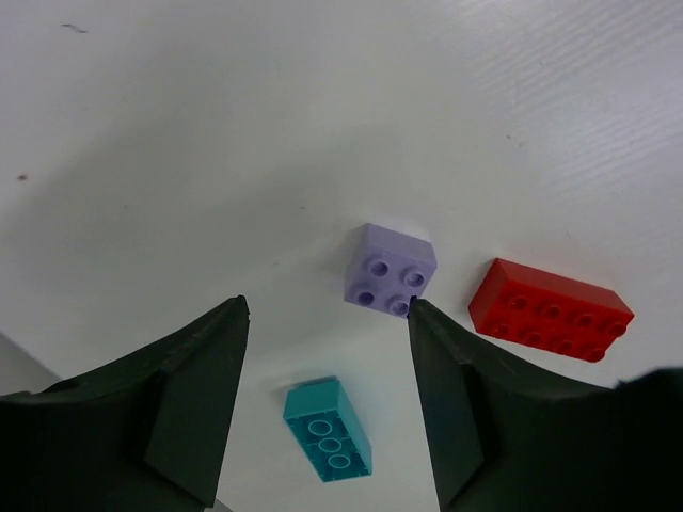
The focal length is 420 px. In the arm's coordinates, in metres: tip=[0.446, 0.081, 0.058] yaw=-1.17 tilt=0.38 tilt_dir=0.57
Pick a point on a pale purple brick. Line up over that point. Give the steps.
Pale purple brick: pixel (391, 270)
Spot straight below the gripper: (337, 244)
Error right in the picture: about 0.023 m
Error up in the picture: about -0.001 m
Picture right, in the arm's axes = (cos(yaw), sin(yaw)) = (cos(-1.17), sin(-1.17)) = (0.390, -0.921)
Picture up, in the arm's axes = (-sin(yaw), cos(yaw)) = (0.921, 0.390)
Move = error right * picture right + error up * picture up = 0.023 * (0.390, -0.921) + (-0.001) * (0.921, 0.390) = (0.008, -0.022) m
Goal = tip + move = (0.446, 0.081) + (0.008, -0.022) = (0.454, 0.059) m
Length of the move = sqrt(0.008^2 + (-0.022)^2) = 0.023 m
Lined up already (within 0.02 m)? 0.023 >= 0.02, so no
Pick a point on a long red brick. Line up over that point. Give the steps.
Long red brick: pixel (551, 309)
Spot straight below the gripper: (337, 244)
Error right in the picture: about 0.095 m
Error up in the picture: about -0.022 m
Picture right, in the arm's axes = (cos(yaw), sin(yaw)) = (cos(-1.17), sin(-1.17)) = (0.390, -0.921)
Picture up, in the arm's axes = (-sin(yaw), cos(yaw)) = (0.921, 0.390)
Move = error right * picture right + error up * picture up = 0.095 * (0.390, -0.921) + (-0.022) * (0.921, 0.390) = (0.017, -0.096) m
Goal = tip + move = (0.446, 0.081) + (0.017, -0.096) = (0.463, -0.015) m
Length of the move = sqrt(0.017^2 + (-0.096)^2) = 0.097 m
Lined up already (within 0.02 m)? 0.097 >= 0.02, so no
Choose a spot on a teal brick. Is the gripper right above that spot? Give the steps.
Teal brick: pixel (328, 429)
Spot straight below the gripper: (337, 244)
Error right in the picture: about -0.006 m
Error up in the picture: about -0.105 m
Picture right, in the arm's axes = (cos(yaw), sin(yaw)) = (cos(-1.17), sin(-1.17)) = (0.390, -0.921)
Picture up, in the arm's axes = (-sin(yaw), cos(yaw)) = (0.921, 0.390)
Move = error right * picture right + error up * picture up = -0.006 * (0.390, -0.921) + (-0.105) * (0.921, 0.390) = (-0.099, -0.035) m
Goal = tip + move = (0.446, 0.081) + (-0.099, -0.035) = (0.347, 0.046) m
Length of the move = sqrt((-0.099)^2 + (-0.035)^2) = 0.105 m
Lined up (within 0.02 m)? 0.105 >= 0.02, so no
